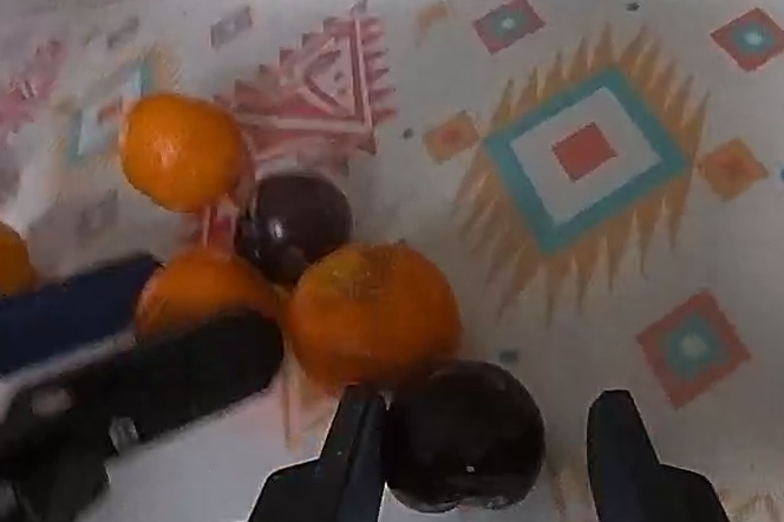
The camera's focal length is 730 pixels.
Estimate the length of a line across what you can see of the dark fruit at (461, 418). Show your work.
Physical span ≈ 2.4 cm
Edges: (458, 362), (468, 505)
Apparent span = √((468 − 458)² + (505 − 362)²) = 143 px
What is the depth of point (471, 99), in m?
0.19
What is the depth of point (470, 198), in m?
0.17
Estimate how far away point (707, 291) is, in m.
0.14
